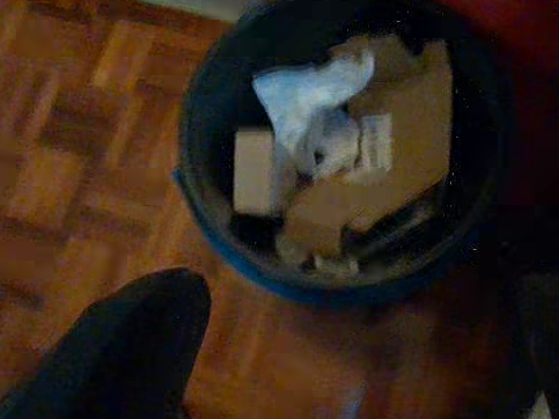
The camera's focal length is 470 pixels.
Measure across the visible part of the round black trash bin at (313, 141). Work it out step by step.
Real size ≈ 28.3 cm
Edge pixels: (181, 129), (506, 159)
Size in the image = √((506 − 181)² + (159 − 129)²) = 326 px
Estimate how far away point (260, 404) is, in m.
0.638
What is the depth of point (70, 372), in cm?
6.0
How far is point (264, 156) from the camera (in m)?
0.477
